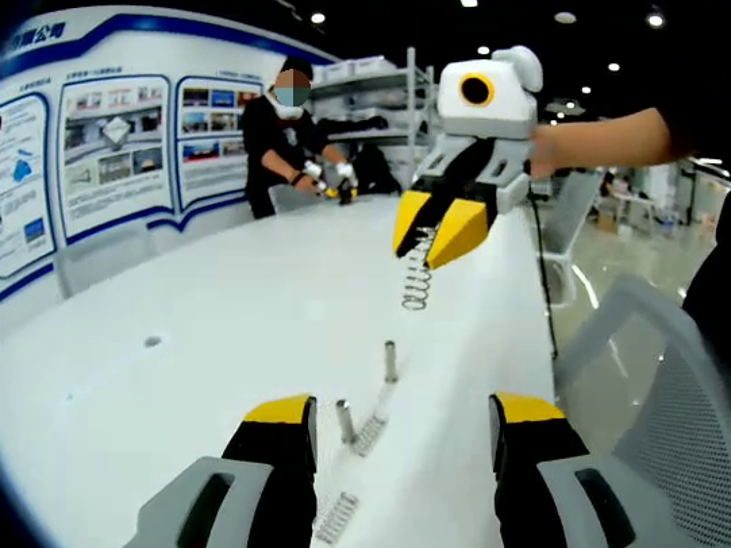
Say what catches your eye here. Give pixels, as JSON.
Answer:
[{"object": "held spring", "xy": [418, 282]}]

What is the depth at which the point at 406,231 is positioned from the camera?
171 mm

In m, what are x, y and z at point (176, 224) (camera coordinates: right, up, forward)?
(-1.503, 0.364, 1.883)

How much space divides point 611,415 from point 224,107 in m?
2.814

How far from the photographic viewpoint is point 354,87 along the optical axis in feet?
7.839

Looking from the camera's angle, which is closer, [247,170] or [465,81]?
[465,81]

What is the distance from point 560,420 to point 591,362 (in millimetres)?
278

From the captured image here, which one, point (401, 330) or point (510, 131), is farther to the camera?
point (401, 330)

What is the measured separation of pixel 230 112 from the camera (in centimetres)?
203.6

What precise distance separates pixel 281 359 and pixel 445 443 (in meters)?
0.242

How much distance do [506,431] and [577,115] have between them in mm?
5824

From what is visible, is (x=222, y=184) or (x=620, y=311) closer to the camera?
(x=620, y=311)

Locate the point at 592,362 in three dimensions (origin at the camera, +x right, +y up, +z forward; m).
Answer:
(0.263, -0.109, 0.248)

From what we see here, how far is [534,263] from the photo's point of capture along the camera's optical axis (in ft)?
2.124

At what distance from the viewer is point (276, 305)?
52.2 centimetres

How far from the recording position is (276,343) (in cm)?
41.3

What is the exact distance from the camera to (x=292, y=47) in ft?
7.693

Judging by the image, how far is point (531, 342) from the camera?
367 millimetres
